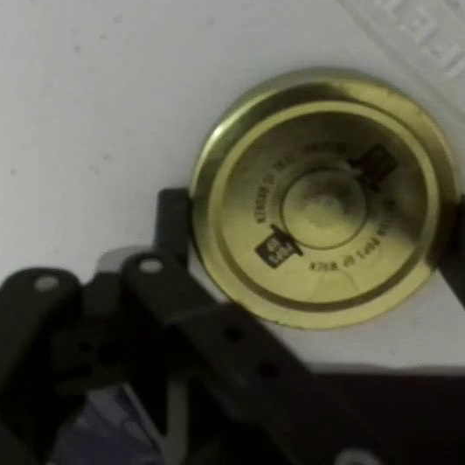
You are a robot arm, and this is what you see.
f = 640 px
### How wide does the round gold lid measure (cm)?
Roughly 6.2 cm.

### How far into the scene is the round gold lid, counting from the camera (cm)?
Roughly 15.3 cm.

